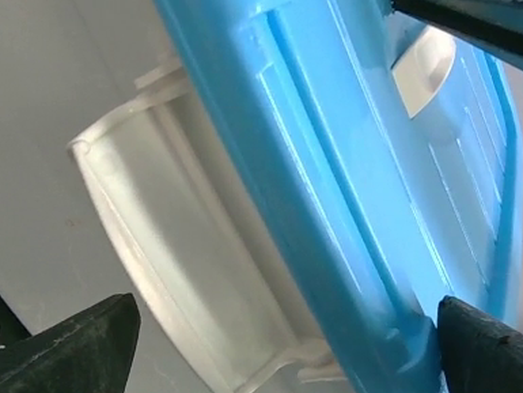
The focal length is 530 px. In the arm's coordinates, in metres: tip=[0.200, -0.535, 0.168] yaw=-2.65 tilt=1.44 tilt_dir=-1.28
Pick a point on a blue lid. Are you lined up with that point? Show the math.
Blue lid: at (391, 210)
Going straight down, the gripper lands at: (283, 310)
Error right in the image ~ 0.007 m
Error up in the image ~ 0.026 m
Image right, in the arm's axes = (cos(yaw), sin(yaw)) = (cos(-2.65), sin(-2.65)) = (-0.882, -0.472)
Image up, in the arm's axes = (-sin(yaw), cos(yaw)) = (0.472, -0.882)
Move = error right * image right + error up * image up = 0.007 * (-0.882, -0.472) + 0.026 * (0.472, -0.882) = (0.006, -0.026) m
Target = tip + move = (0.200, -0.535) + (0.006, -0.026) = (0.206, -0.561) m
Distance to move = sqrt(0.006**2 + (-0.026)**2) = 0.027 m
Lined up (within 0.02 m)? 0.027 >= 0.02, so no
